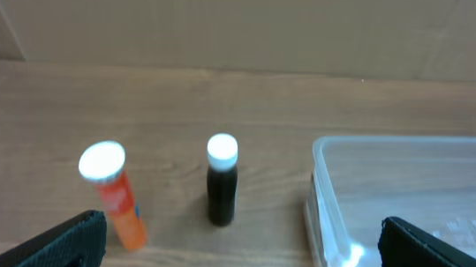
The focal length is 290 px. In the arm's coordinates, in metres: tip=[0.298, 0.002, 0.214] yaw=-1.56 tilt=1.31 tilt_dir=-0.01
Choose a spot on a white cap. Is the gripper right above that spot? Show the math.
White cap: at (222, 143)
Where the gripper would land: below the image
Error right in the image ≈ -0.012 m
Error up in the image ≈ 0.148 m
Image right, in the arm's axes = (cos(yaw), sin(yaw)) = (cos(-1.56), sin(-1.56)) = (0.011, -1.000)
Image up, in the arm's axes = (-sin(yaw), cos(yaw)) = (1.000, 0.011)
Move = error right × image right + error up × image up = -0.012 × (0.011, -1.000) + 0.148 × (1.000, 0.011) = (0.148, 0.014) m
Goal = tip + move = (0.298, 0.002) + (0.148, 0.014) = (0.446, 0.016) m
Distance to move = √(0.148² + 0.014²) = 0.149 m
Lined up (within 0.02 m)? 0.149 ≥ 0.02, so no
